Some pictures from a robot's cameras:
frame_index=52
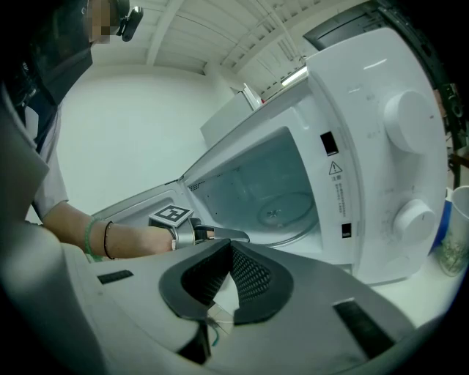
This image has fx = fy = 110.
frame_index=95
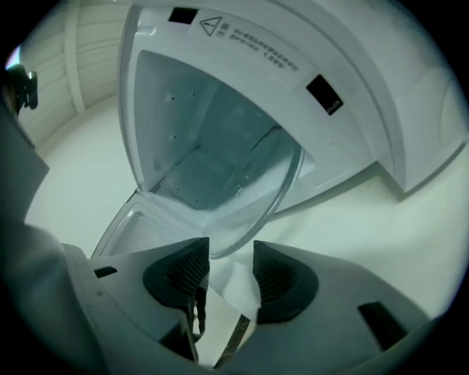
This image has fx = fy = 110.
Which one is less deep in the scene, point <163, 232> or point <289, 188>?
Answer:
point <289, 188>
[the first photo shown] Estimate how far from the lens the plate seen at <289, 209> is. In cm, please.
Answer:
30.8 cm
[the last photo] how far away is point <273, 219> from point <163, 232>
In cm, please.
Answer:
25.9 cm
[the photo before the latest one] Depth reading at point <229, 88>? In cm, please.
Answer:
140.5 cm
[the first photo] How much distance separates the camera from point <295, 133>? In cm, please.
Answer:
10.6 cm
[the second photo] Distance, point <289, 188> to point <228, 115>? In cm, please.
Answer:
31.1 cm
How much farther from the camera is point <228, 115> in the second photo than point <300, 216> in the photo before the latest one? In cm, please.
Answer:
6.1 cm
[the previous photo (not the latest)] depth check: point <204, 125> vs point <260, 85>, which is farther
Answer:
point <260, 85>
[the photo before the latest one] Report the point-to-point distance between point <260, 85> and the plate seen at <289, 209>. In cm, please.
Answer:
349.4 cm
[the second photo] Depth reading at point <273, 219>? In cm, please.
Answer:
16.5 cm
